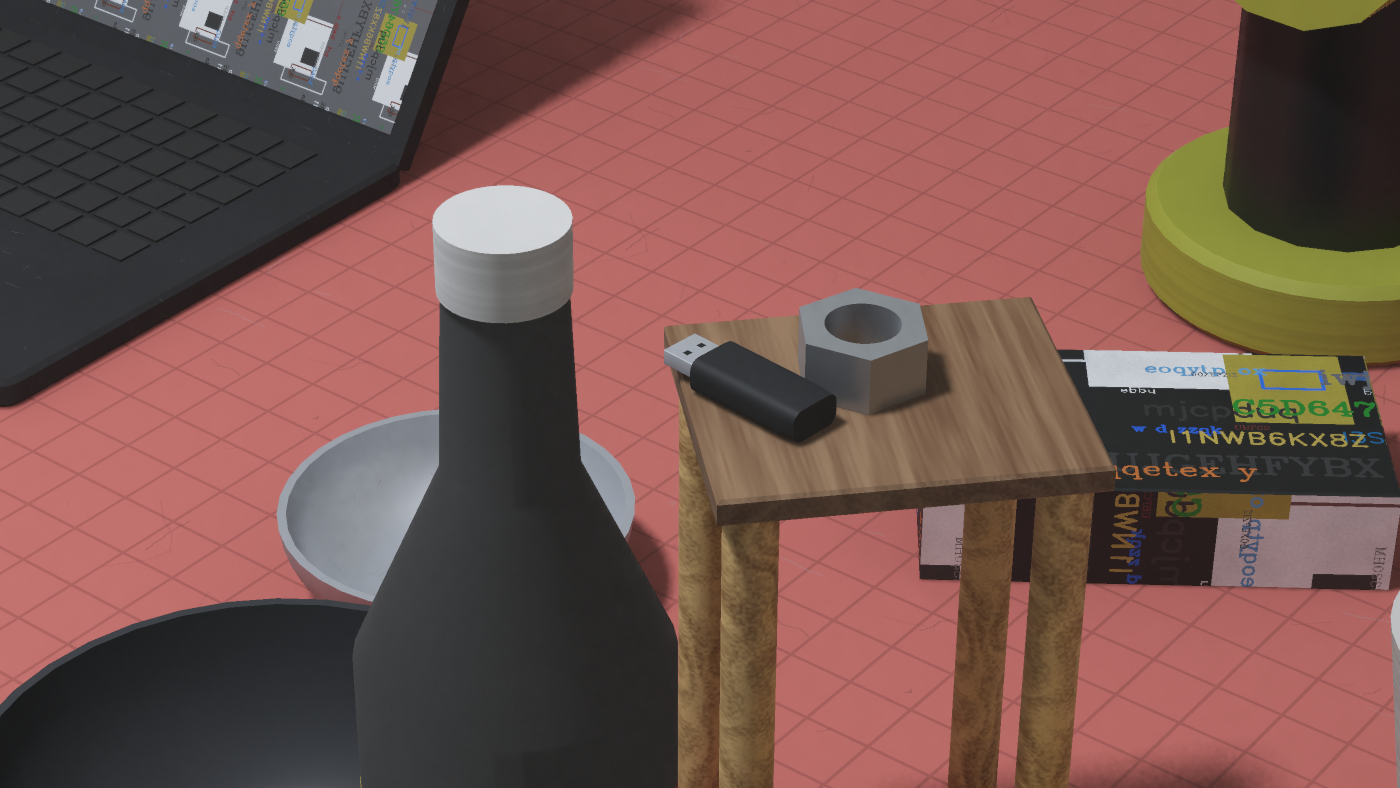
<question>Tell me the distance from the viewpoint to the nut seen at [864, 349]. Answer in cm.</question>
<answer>83.2</answer>
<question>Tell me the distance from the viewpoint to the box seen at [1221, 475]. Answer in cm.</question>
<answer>107.5</answer>
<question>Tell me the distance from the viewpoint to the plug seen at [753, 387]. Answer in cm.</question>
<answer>82.9</answer>
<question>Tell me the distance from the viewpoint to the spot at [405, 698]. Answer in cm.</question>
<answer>72.4</answer>
